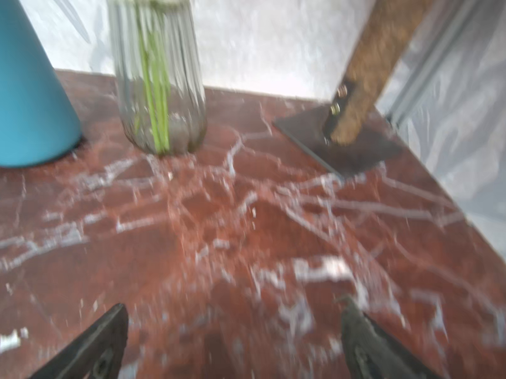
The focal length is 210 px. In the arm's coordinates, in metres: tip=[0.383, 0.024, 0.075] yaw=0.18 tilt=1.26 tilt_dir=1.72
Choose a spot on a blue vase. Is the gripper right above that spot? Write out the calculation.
Blue vase: at (3, 100)
Where the gripper would land: (225, 350)
Error right in the image ≈ -0.201 m
Error up in the image ≈ 0.148 m
Image right, in the arm's axes = (cos(yaw), sin(yaw)) = (cos(0.18), sin(0.18)) = (0.984, 0.179)
Image up, in the arm's axes = (-sin(yaw), cos(yaw)) = (-0.179, 0.984)
Move = error right × image right + error up × image up = -0.201 × (0.984, 0.179) + 0.148 × (-0.179, 0.984) = (-0.224, 0.110) m
Goal = tip + move = (0.383, 0.024) + (-0.224, 0.110) = (0.159, 0.134) m
Distance to move = √((-0.224)² + 0.110²) = 0.250 m
Lined up (within 0.02 m)? 0.250 ≥ 0.02, so no
